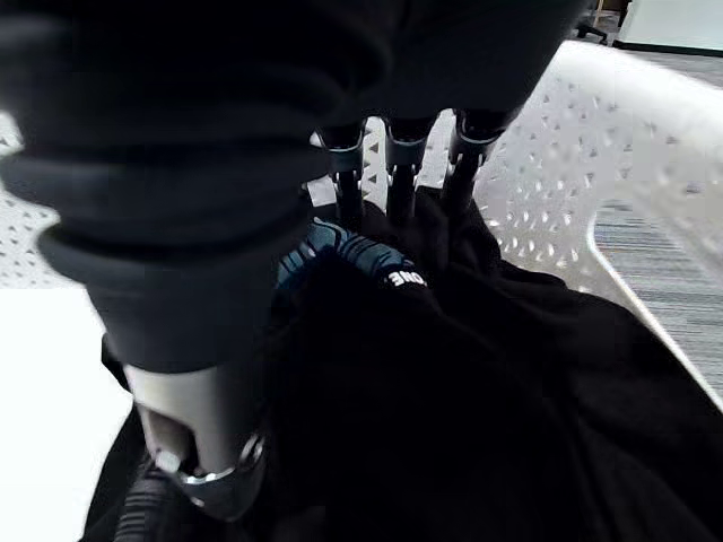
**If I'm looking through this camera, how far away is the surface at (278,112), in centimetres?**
Looks like 5.5 centimetres.

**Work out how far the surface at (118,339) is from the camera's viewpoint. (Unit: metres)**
It's about 0.066 metres away.

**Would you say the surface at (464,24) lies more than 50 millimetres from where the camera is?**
Yes.

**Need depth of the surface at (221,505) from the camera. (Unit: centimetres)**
Depth: 9.4 centimetres.

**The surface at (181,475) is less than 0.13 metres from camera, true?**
Yes.

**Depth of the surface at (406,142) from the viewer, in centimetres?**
The camera is 14.2 centimetres from the surface at (406,142).

